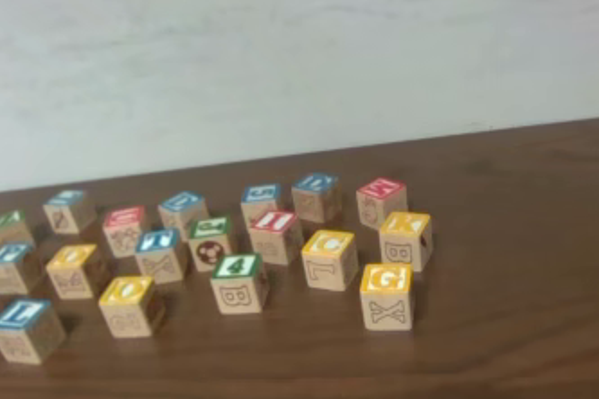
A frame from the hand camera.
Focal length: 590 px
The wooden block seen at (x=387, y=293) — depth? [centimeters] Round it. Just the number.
35

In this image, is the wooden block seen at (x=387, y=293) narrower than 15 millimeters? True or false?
False

